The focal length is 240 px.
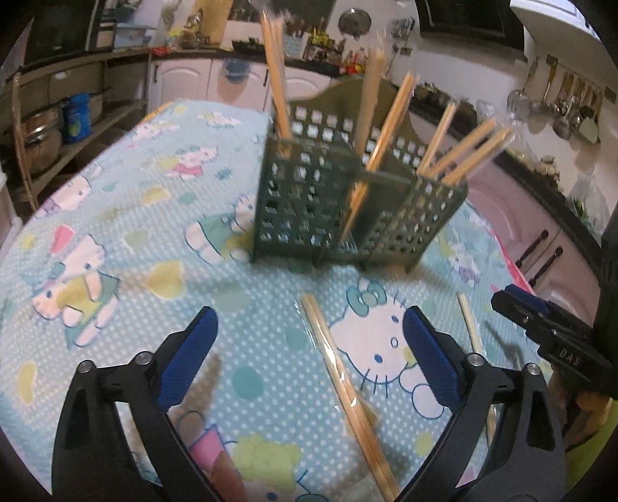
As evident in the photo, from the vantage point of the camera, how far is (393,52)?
142.9 centimetres

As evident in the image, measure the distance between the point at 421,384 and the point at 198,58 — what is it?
174.6 centimetres

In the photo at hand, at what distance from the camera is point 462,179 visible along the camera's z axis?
17.9 centimetres

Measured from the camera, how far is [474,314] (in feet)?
0.721

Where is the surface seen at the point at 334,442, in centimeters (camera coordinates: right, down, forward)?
(1.6, 12.1, 10.9)

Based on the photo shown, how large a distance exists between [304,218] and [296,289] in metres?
0.057

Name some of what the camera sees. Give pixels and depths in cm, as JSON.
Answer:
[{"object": "dark green lattice utensil holder", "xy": [328, 209], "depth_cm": 17.9}]

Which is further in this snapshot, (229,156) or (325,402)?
(229,156)

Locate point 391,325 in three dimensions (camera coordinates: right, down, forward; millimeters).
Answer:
(71, 68, 188)

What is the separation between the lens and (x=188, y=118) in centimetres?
42.2

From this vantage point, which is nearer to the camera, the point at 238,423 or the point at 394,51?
the point at 238,423

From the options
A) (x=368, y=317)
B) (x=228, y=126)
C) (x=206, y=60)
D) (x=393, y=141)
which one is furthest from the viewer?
(x=206, y=60)

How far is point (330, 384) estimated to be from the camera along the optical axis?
0.140m

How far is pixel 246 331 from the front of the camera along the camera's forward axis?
0.152 meters

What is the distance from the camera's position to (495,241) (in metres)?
0.368

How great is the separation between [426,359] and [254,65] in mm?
1677

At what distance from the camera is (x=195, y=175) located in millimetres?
269

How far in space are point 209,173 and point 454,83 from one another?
61.04 inches
